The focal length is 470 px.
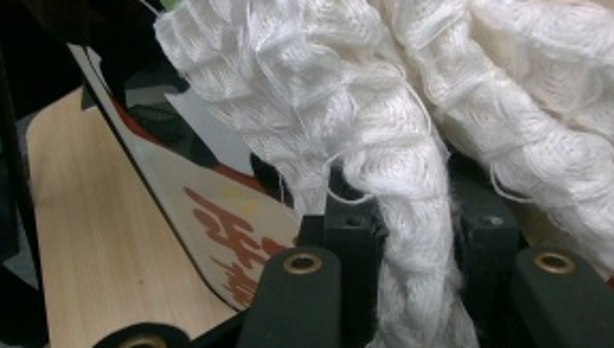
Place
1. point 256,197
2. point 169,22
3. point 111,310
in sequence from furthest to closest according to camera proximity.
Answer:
point 111,310 → point 256,197 → point 169,22

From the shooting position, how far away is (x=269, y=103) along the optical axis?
0.098 m

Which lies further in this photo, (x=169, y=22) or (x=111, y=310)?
(x=111, y=310)

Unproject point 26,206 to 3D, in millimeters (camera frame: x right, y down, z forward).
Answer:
(-237, 27, 427)

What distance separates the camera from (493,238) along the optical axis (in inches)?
2.86

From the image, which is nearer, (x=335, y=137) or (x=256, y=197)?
(x=335, y=137)

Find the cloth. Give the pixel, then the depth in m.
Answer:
(414,124), 0.079 m

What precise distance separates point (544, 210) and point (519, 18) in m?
0.033

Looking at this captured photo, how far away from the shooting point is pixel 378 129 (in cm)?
8.0

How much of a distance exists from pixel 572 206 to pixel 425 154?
0.026m

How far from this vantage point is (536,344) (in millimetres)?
58

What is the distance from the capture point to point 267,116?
101 millimetres

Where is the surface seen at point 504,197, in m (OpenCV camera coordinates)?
(0.037, 0.004, 0.083)

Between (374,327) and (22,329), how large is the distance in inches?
20.25

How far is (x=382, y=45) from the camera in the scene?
0.079 m

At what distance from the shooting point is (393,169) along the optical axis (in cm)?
7.9

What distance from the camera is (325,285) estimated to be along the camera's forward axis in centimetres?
6.5

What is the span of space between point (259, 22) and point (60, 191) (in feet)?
1.321
